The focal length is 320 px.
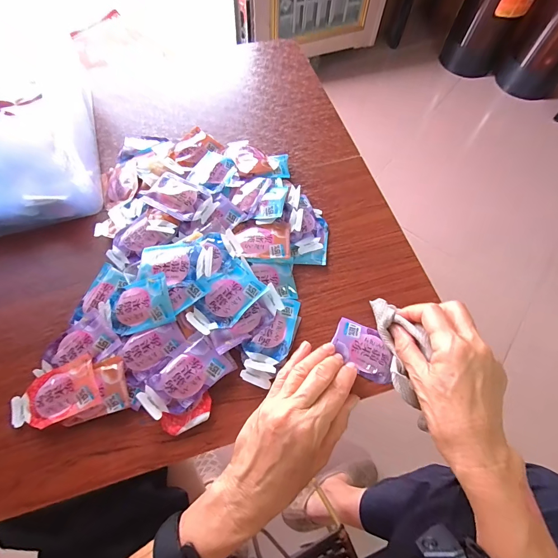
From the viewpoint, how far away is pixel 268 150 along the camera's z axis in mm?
426

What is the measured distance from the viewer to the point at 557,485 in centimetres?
36.8

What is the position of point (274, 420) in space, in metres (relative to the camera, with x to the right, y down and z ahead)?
(-0.004, 0.110, 0.250)

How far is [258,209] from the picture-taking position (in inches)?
14.34

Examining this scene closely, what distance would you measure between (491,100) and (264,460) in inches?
72.16

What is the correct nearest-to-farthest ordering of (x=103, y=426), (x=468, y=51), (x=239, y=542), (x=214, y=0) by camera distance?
(x=239, y=542)
(x=103, y=426)
(x=468, y=51)
(x=214, y=0)

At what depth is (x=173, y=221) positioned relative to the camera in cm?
34.9

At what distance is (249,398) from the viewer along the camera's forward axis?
29.7 centimetres

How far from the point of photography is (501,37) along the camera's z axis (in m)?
1.334

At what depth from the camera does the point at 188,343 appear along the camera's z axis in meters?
0.300

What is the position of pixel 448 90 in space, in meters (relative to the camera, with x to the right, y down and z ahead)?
(0.785, -0.876, 1.484)

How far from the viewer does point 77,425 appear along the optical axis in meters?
0.284

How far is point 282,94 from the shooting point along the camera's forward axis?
0.478m

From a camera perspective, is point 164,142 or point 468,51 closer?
point 164,142

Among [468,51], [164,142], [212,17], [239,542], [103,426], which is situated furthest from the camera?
[212,17]

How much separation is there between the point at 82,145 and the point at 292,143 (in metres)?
0.255

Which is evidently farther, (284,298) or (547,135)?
(547,135)

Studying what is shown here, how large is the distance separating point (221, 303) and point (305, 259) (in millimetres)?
105

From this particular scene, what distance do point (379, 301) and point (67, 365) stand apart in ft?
0.997

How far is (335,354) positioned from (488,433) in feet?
0.427

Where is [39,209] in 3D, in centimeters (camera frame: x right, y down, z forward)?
(-26.1, -7.6, 34.9)

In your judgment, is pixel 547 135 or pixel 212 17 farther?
pixel 212 17

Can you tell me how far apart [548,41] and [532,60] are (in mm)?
68
